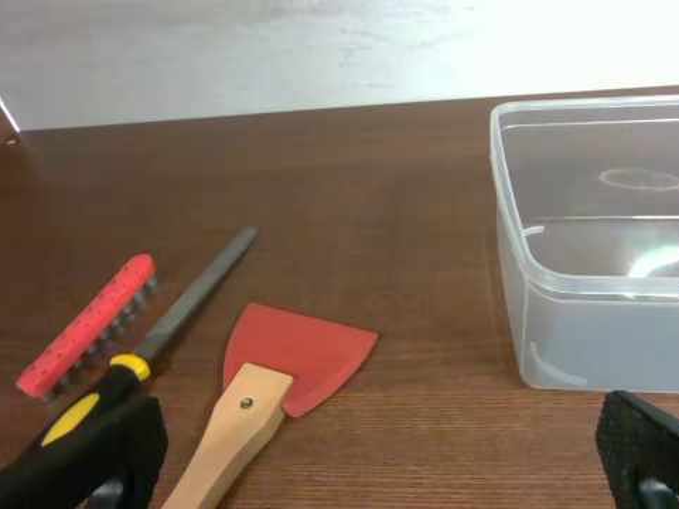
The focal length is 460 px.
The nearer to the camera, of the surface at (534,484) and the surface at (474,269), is the surface at (534,484).
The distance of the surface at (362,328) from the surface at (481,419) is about 0.097 m.
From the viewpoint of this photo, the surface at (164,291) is 0.370 m away.
